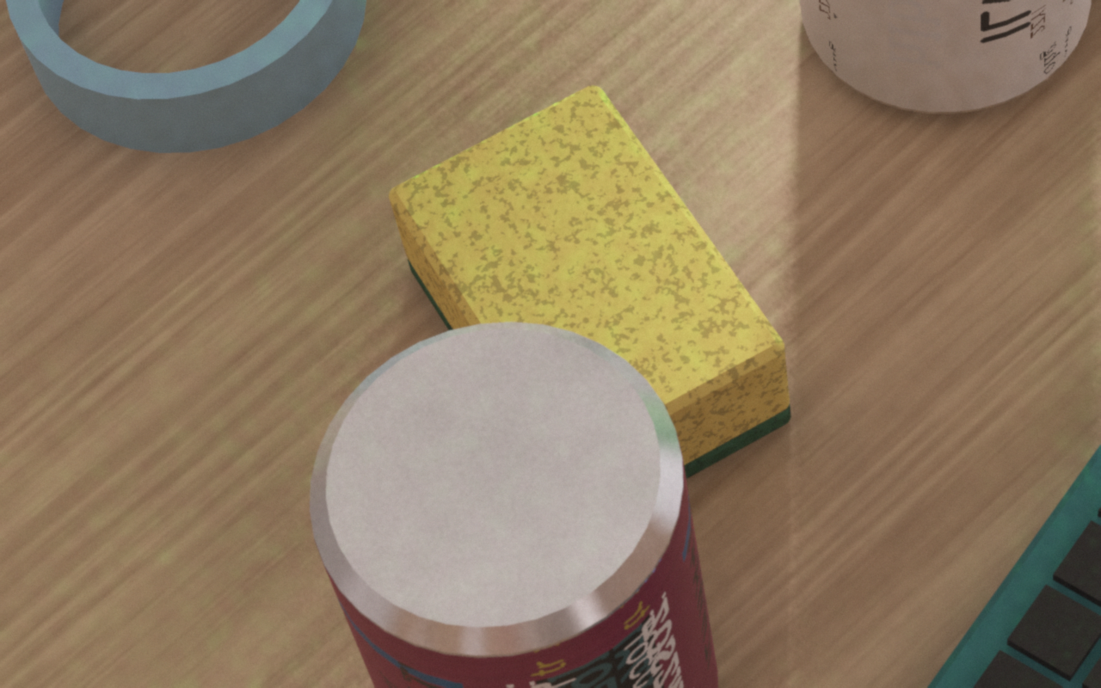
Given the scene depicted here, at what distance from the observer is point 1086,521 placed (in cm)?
64.6

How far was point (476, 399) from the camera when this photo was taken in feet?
1.87

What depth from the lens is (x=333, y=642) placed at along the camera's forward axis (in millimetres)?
668

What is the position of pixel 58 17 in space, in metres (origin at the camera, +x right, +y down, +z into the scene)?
(-0.132, -0.088, 0.772)

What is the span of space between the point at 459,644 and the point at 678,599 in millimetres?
51

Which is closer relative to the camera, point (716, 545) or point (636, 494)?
point (636, 494)

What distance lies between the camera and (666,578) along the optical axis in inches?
22.03

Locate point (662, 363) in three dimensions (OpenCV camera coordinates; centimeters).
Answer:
(2.6, 0.4, 65.5)

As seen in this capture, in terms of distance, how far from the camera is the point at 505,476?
0.56 m

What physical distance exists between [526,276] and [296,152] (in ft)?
0.32

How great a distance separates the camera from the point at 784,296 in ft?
2.30

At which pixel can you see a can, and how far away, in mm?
(512, 519), 554 mm

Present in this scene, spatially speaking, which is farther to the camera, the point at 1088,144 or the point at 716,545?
the point at 1088,144

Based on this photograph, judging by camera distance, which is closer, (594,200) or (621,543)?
(621,543)

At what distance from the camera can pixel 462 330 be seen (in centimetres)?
58.0

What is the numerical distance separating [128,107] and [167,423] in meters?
0.09

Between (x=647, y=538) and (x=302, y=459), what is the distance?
165 millimetres

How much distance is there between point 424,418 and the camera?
56.8cm
